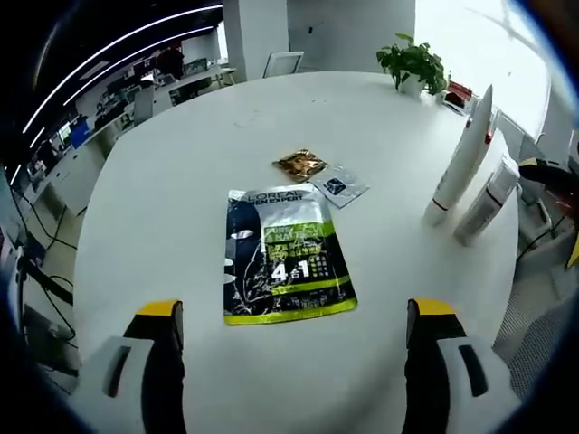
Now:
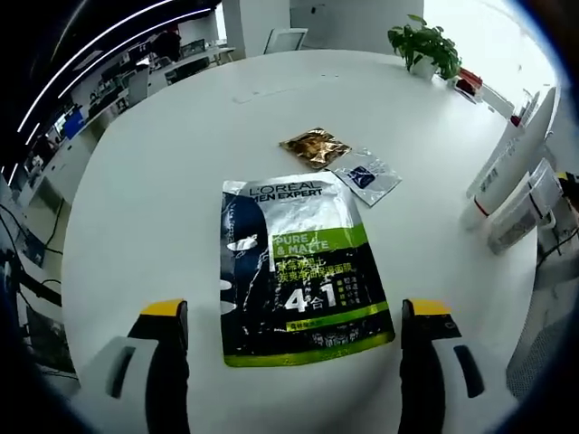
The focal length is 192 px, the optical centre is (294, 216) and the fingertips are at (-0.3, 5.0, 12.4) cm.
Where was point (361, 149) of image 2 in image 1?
[337, 165]
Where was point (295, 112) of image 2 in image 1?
[287, 135]
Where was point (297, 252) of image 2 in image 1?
[281, 239]
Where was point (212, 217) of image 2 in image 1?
[219, 216]
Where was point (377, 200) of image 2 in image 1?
[346, 203]
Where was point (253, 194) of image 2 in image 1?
[251, 200]
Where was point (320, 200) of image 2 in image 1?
[301, 203]
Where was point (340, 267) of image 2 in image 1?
[313, 249]
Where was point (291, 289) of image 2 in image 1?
[276, 264]
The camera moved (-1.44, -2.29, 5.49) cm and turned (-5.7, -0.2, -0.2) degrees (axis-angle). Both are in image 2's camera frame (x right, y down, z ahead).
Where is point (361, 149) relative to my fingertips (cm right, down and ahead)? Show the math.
Same point in image 1: (337, 165)
Lens distortion: too large to triangulate
Estimated depth: about 21.1 cm
Right of the camera: about 8.1 cm
Down from the camera: about -8.1 cm
Offset = (right, down, depth) - fingertips = (8.1, -8.1, 21.1) - (-0.3, 5.0, 12.4) = (8.4, -13.1, 8.7) cm
Between the fingers? no
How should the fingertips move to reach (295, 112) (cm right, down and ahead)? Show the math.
Same point in image 1: (287, 135)
Lens distortion: small
With the camera's turn undone = (287, 135) rotated by (5.7, 0.2, 0.2) degrees = (288, 111)
Disparity in x = 288 - 295 = -7 px, too small to triangulate
Estimated depth: about 26.8 cm
Right of the camera: about 0.2 cm
Down from the camera: about -16.2 cm
Offset = (right, down, depth) - fingertips = (0.2, -16.2, 26.8) - (-0.3, 5.0, 12.4) = (0.5, -21.2, 14.4) cm
Between the fingers? no
